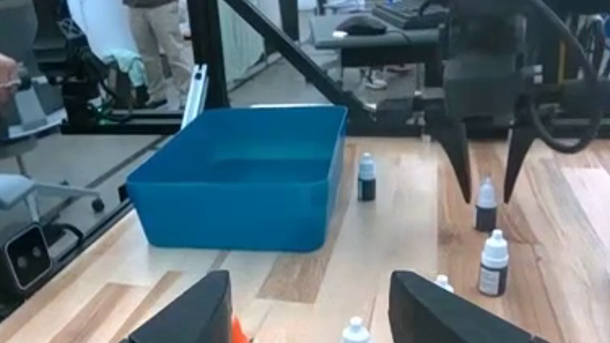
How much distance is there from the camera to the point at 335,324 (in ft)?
1.22

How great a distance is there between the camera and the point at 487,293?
1.299 ft

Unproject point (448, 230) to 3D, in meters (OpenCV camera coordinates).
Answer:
(0.129, 0.054, 0.493)

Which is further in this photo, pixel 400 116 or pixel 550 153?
pixel 550 153

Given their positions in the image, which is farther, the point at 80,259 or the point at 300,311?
the point at 80,259

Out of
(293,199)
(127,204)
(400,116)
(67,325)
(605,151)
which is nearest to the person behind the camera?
(67,325)

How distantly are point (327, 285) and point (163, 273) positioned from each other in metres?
0.14

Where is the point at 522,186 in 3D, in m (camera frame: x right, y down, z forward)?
(0.226, 0.016, 0.573)

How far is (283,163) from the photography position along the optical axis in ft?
2.18

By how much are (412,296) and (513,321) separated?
12.19 inches

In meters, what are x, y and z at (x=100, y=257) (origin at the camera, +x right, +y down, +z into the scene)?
(-0.190, 0.080, 0.472)

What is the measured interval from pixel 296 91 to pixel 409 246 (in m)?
0.41

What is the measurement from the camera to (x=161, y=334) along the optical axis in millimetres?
74

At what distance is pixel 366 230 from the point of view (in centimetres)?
49.9

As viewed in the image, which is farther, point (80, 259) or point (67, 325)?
point (80, 259)

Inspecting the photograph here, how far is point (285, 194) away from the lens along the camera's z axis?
0.44 m

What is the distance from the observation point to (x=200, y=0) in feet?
2.39

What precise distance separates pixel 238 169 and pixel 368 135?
0.657 ft

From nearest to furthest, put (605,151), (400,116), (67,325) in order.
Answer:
(67,325) < (400,116) < (605,151)

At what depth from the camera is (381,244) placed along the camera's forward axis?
472 millimetres

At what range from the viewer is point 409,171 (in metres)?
0.62

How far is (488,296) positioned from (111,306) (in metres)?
0.29

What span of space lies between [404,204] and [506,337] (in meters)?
0.48
